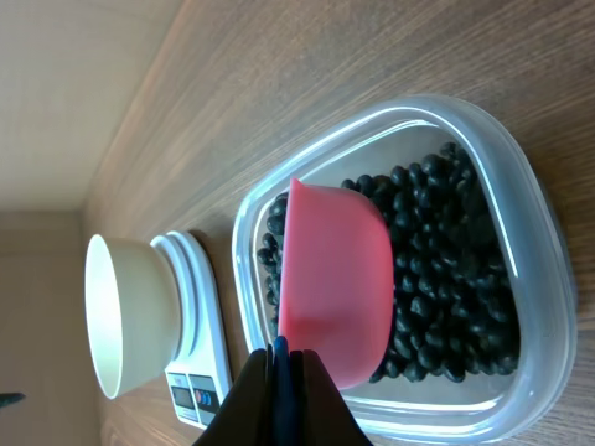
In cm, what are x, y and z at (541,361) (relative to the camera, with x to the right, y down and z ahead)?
(6.3, 3.6, 10.6)

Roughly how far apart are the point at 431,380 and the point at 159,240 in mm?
348

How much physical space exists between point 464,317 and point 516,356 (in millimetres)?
25

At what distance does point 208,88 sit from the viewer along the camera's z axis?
16.21 inches

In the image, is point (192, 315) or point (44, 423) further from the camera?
point (44, 423)

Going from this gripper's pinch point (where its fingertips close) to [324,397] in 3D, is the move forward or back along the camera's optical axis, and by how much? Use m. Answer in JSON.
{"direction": "back", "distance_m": 0.026}

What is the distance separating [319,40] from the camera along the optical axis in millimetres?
275

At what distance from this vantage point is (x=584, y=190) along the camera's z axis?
0.16 metres

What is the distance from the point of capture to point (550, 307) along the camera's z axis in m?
0.10

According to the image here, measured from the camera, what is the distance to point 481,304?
0.15 meters

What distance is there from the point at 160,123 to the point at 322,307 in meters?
0.48

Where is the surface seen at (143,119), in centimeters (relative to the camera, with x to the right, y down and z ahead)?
(-23.0, -15.5, 59.2)

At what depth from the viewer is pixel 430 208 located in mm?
165

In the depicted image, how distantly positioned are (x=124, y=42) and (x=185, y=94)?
0.445ft

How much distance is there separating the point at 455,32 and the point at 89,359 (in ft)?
3.78

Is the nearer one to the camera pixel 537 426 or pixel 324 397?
pixel 324 397

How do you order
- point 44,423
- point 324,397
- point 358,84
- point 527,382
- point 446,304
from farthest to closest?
point 44,423 > point 358,84 > point 446,304 > point 527,382 > point 324,397

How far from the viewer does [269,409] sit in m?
0.07

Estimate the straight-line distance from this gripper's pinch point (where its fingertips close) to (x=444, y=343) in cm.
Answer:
9.1

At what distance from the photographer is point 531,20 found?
0.556 feet

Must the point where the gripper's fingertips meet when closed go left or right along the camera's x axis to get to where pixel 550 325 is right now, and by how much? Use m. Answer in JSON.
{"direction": "right", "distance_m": 0.069}

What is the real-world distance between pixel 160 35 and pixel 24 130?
1.103ft

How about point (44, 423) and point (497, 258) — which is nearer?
point (497, 258)

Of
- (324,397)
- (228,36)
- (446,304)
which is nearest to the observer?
(324,397)

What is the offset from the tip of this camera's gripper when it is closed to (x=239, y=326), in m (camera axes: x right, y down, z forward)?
(-0.053, 0.065, 0.292)

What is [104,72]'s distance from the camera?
1.847 feet

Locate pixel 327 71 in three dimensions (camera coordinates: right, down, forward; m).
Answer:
(0.020, -0.102, 0.269)
